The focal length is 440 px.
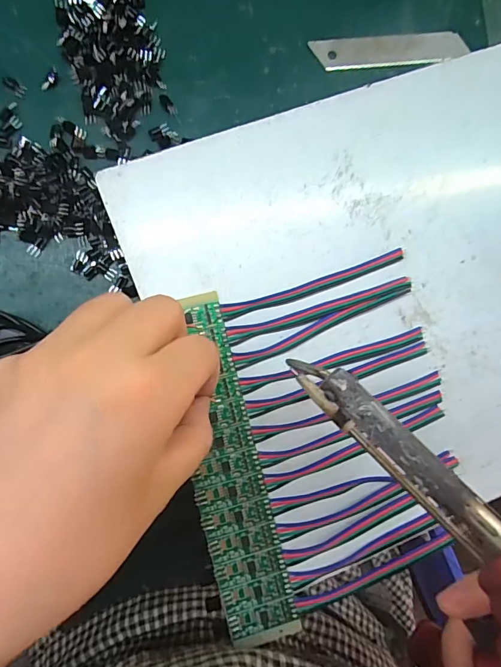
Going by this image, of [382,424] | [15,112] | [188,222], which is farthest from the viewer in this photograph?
[15,112]

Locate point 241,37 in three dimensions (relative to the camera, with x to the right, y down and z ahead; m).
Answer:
(-0.005, -0.170, 0.250)

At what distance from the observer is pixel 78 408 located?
4.99 inches

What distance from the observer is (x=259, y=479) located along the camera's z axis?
20.8cm

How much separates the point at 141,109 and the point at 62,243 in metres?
0.086

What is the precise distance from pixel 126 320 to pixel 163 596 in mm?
205

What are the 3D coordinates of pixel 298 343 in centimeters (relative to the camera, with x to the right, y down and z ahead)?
(2.3, 0.5, 21.5)

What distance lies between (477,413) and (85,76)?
0.275 metres

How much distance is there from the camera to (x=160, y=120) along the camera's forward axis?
0.242 meters

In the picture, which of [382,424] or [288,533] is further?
[288,533]

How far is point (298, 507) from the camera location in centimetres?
21.1

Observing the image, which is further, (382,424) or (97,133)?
(97,133)

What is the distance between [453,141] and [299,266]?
0.106 metres

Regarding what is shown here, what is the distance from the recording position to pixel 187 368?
148mm

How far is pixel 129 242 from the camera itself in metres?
0.206

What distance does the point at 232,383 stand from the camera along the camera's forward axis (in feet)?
0.682

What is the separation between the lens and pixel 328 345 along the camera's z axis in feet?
0.708

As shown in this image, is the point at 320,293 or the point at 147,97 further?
the point at 147,97

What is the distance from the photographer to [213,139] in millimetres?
213

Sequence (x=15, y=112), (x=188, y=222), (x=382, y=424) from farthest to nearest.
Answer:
(x=15, y=112), (x=188, y=222), (x=382, y=424)

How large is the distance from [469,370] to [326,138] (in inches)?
5.47

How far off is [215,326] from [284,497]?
0.089 meters

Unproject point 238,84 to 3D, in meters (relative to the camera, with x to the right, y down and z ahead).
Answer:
(-0.007, -0.143, 0.250)
